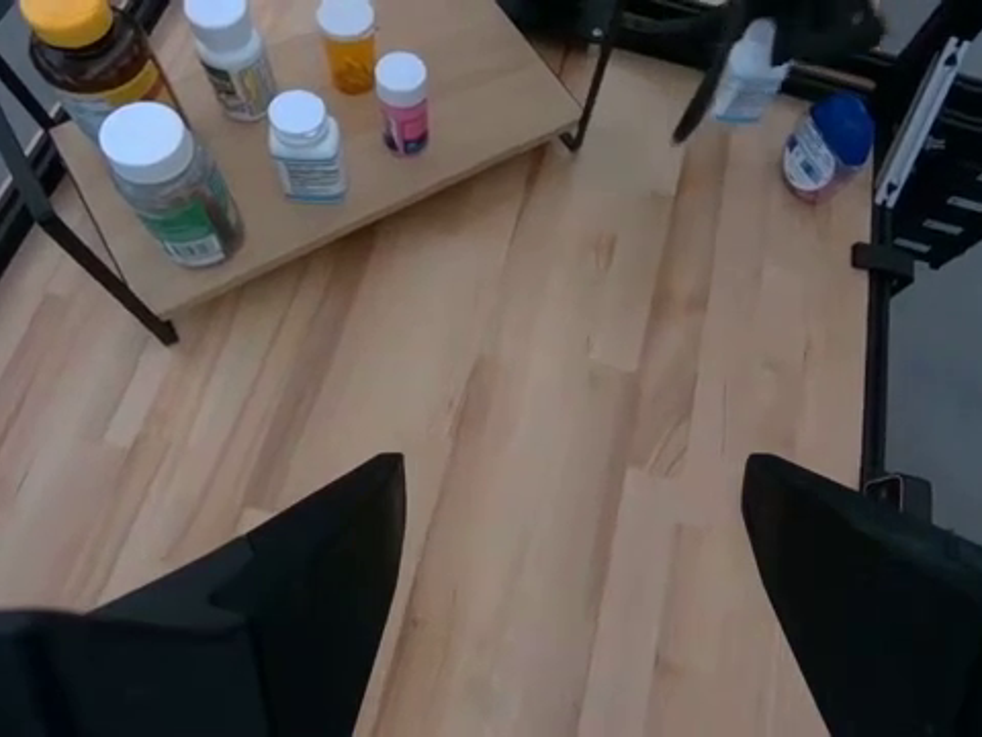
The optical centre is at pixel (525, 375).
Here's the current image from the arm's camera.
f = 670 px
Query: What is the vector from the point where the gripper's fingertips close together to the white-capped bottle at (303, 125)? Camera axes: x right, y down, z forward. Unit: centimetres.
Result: (-16.3, -19.2, 34.9)
